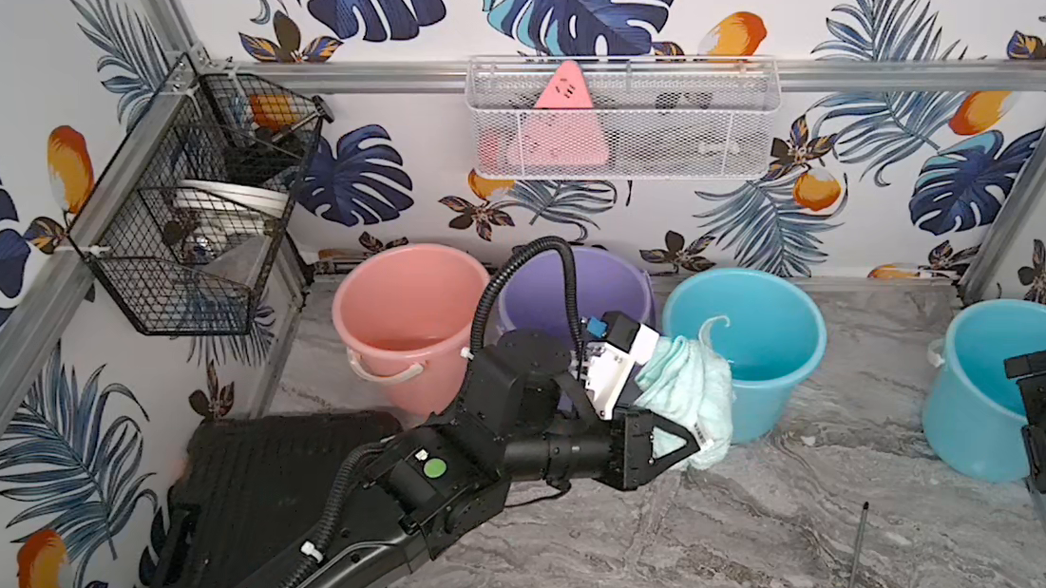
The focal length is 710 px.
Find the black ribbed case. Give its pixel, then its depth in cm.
(242, 492), 89.6 cm
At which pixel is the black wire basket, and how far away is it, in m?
(186, 233), 0.850 m
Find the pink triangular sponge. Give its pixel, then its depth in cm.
(561, 128), 92.4 cm
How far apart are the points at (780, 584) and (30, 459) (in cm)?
83.3
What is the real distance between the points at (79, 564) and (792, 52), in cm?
104.2
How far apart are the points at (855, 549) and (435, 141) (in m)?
0.823
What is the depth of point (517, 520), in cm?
96.2
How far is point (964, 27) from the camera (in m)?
0.920
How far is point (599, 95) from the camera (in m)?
0.957
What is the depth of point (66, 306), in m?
0.693
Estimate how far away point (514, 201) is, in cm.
115.0
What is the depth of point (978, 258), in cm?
120.8
